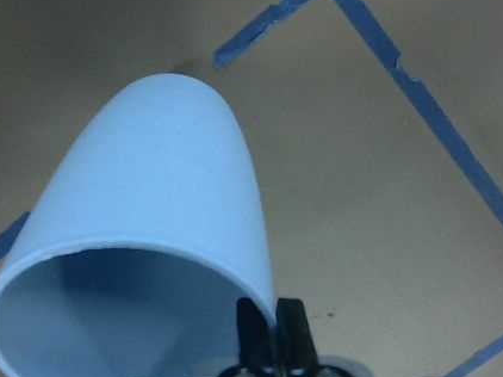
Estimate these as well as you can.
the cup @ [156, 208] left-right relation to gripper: left
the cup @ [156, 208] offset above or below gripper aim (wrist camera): up by 4 cm
